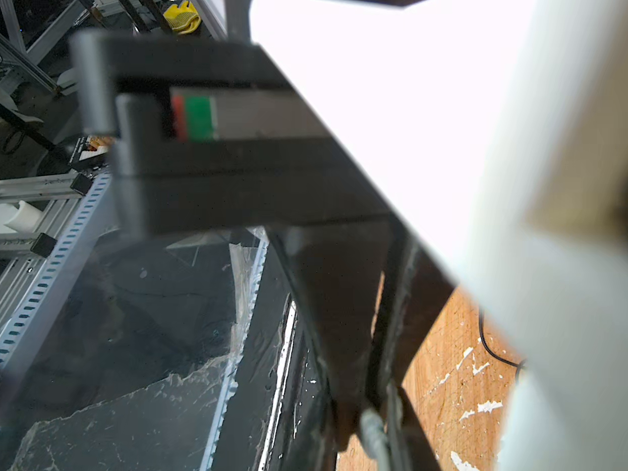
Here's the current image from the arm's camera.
Give me the range from the camera to the surface at (125, 357).
Approx. 44.7 centimetres

How far back from the lens is the surface at (49, 258)?
Approx. 59.1 centimetres

How far away does the surface at (23, 410) sit from the point where this was shot?
Approx. 46.6 centimetres

How far is the surface at (191, 469) from where the picture was taken?
Approx. 35.4 centimetres

Who's farther from the camera here, the surface at (11, 252) or the surface at (74, 374)?
The surface at (11, 252)

